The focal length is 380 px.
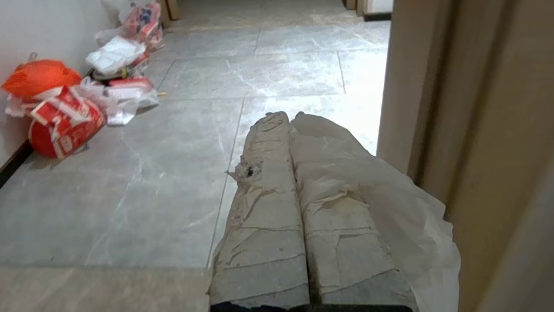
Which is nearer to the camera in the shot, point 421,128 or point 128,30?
point 421,128

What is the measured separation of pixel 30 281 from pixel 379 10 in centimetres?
195.5

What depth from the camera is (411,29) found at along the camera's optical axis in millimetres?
425

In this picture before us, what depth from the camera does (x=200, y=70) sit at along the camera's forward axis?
5.799 feet

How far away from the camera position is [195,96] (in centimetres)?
157.1

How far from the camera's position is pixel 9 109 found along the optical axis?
1.169 meters

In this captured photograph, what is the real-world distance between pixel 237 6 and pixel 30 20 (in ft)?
4.489

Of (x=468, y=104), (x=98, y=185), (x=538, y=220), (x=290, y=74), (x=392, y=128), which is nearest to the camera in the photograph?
(x=468, y=104)

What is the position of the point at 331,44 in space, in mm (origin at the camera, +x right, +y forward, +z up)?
(265, 1887, 554)

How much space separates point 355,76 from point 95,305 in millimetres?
1269

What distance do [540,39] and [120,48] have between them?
1721mm

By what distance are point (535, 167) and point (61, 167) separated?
4.360 ft

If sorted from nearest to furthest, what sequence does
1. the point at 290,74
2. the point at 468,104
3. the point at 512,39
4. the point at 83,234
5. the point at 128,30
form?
the point at 512,39 < the point at 468,104 < the point at 83,234 < the point at 290,74 < the point at 128,30

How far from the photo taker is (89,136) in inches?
53.90

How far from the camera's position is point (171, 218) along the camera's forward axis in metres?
1.055

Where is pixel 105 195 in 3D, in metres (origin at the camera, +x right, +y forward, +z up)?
(-0.528, 1.140, -0.123)

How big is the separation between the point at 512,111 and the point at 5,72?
1470mm

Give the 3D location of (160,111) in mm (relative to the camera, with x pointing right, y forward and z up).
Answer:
(-473, 1504, 180)

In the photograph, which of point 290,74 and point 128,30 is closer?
point 290,74

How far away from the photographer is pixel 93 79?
5.369 ft

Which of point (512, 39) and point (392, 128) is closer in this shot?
point (512, 39)

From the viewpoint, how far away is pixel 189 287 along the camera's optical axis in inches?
34.75

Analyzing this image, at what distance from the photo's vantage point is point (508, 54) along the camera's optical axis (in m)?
0.284
